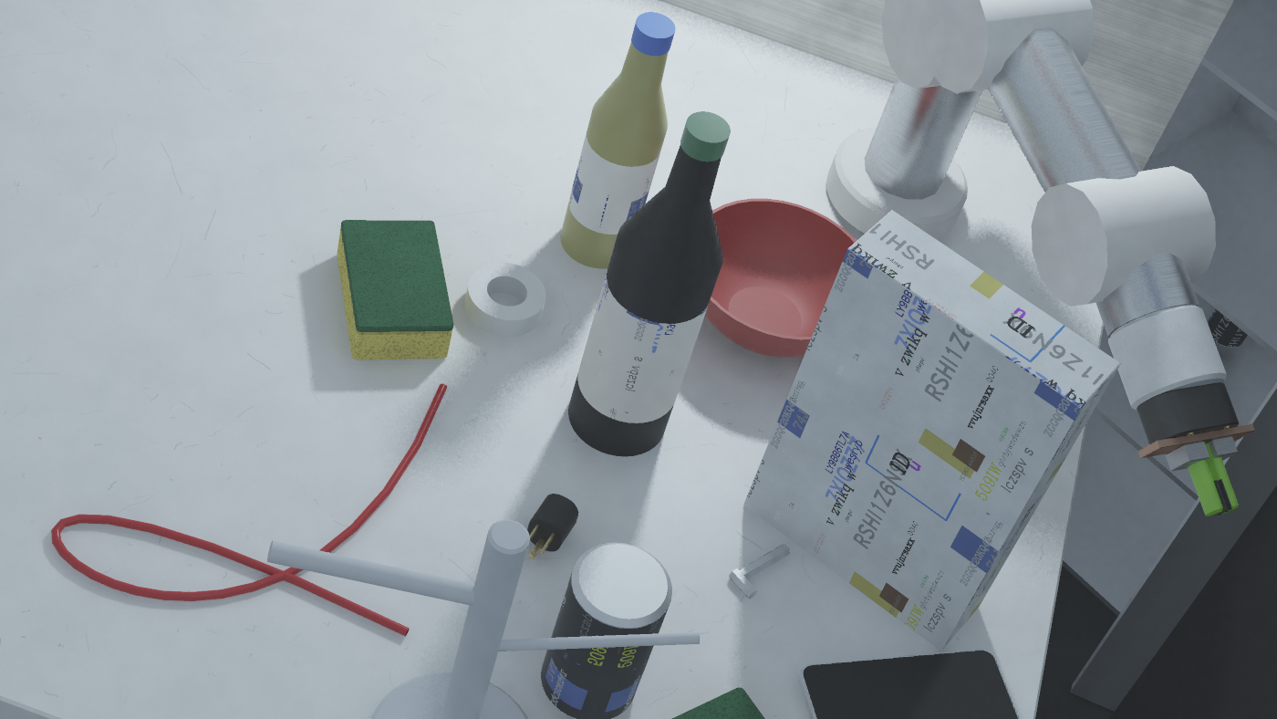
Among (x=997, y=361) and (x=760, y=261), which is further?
(x=760, y=261)

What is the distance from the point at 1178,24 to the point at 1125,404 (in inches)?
34.93

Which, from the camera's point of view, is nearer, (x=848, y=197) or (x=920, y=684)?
(x=920, y=684)

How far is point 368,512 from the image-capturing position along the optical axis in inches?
56.38

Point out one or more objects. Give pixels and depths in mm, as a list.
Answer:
- charger (552, 524): 1427 mm
- bottle (652, 303): 1399 mm

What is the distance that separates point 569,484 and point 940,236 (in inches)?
17.68

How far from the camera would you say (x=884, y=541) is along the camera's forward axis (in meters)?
1.44

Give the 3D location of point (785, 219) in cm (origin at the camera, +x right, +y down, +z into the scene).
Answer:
(12.1, -11.5, 166.5)

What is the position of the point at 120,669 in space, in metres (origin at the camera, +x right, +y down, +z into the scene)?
(-0.336, 0.201, 1.316)

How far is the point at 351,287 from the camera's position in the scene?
152.6 cm

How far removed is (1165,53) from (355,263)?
748mm

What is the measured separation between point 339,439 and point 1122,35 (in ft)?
2.60

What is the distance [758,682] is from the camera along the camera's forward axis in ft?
4.64

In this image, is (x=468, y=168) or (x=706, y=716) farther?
(x=468, y=168)

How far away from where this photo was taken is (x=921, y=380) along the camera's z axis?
1334mm

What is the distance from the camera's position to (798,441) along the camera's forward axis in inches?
56.68

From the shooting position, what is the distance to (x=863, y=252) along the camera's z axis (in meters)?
1.31

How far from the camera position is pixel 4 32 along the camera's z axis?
168.5cm
